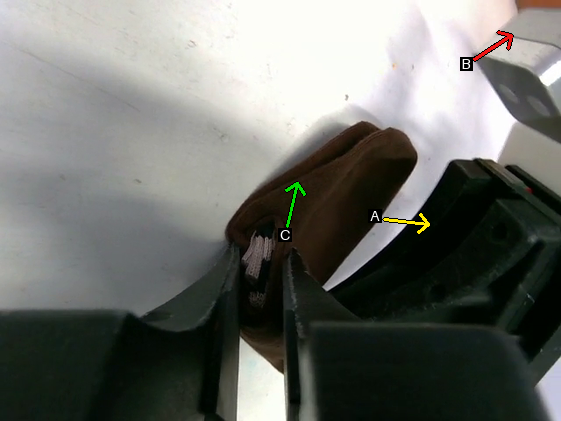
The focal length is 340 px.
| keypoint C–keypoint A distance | 6.4 centimeters |
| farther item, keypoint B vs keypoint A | keypoint A |
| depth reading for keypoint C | 15.5 centimeters |
